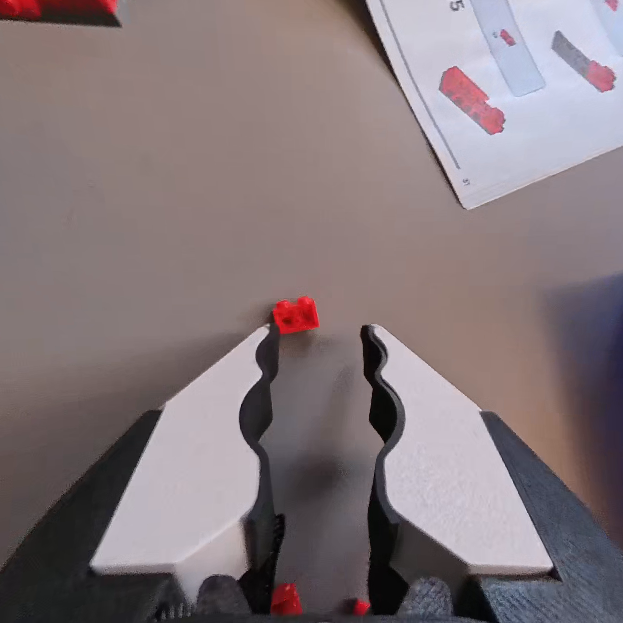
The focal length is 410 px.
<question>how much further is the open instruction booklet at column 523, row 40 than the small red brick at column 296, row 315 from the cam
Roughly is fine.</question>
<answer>5 centimetres</answer>
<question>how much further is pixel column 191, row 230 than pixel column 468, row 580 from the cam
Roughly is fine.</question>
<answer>11 centimetres</answer>
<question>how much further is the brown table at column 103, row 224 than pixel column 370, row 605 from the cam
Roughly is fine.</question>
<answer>4 centimetres</answer>
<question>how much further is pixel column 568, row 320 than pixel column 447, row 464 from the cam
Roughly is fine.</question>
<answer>9 centimetres</answer>
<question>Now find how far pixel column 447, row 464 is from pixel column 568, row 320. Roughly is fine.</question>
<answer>12 centimetres</answer>
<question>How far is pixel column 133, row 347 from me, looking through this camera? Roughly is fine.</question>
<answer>15 centimetres</answer>
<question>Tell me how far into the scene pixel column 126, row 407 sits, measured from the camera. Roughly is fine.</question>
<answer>15 centimetres</answer>
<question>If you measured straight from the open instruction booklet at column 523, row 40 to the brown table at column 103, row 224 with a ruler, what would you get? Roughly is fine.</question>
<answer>20 centimetres</answer>
